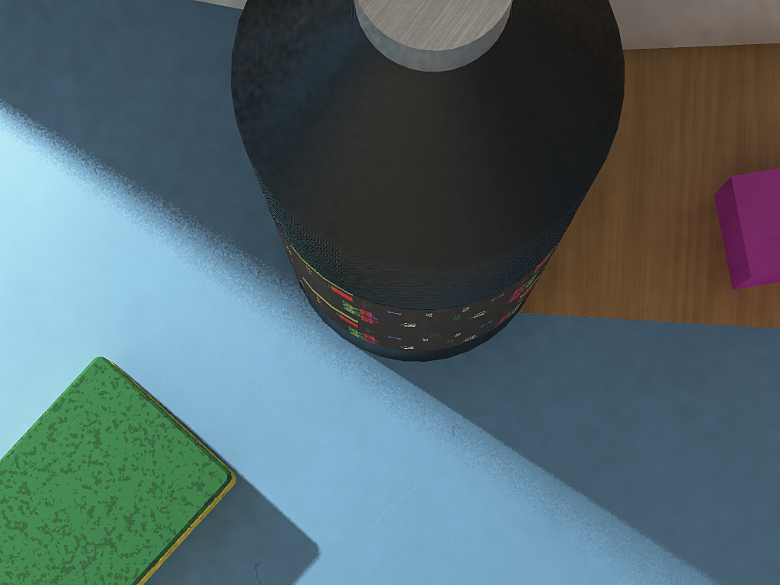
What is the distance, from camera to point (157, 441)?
61.4 cm

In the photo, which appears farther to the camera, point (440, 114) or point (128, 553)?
point (128, 553)

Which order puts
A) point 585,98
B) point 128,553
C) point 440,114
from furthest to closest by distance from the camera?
point 128,553
point 585,98
point 440,114

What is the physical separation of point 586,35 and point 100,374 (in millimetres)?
270

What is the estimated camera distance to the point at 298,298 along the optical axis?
64.7 cm

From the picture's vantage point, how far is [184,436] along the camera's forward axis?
2.017 ft

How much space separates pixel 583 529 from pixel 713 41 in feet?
0.57

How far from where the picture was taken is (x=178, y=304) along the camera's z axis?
2.121 feet

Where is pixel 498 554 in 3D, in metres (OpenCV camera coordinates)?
(0.037, 0.089, 0.635)

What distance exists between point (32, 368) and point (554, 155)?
0.977 ft

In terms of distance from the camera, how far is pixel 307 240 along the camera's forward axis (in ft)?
1.43

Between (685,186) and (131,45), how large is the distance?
0.655 ft

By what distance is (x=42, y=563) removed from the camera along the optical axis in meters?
0.61

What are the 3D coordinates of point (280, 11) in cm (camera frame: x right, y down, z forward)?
(-2.3, -6.0, 39.8)

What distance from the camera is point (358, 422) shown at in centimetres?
64.1

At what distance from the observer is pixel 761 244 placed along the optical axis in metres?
0.61

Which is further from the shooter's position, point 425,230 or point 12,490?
point 12,490

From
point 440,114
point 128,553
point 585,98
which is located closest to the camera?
point 440,114

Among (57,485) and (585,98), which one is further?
(57,485)

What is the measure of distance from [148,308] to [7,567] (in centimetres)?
10.1

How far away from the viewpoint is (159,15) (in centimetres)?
65.9

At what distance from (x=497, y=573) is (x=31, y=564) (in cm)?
15.5

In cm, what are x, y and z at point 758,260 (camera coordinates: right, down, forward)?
(12.0, -1.1, 61.3)
